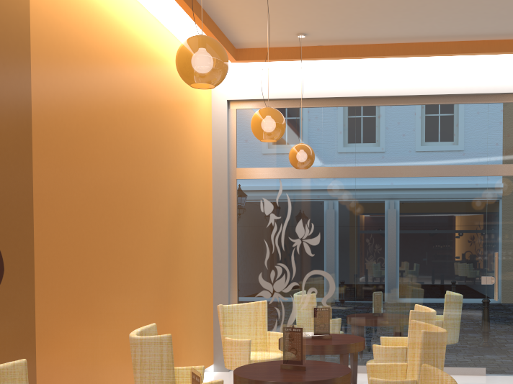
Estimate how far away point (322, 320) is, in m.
6.41
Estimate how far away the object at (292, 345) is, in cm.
474.3
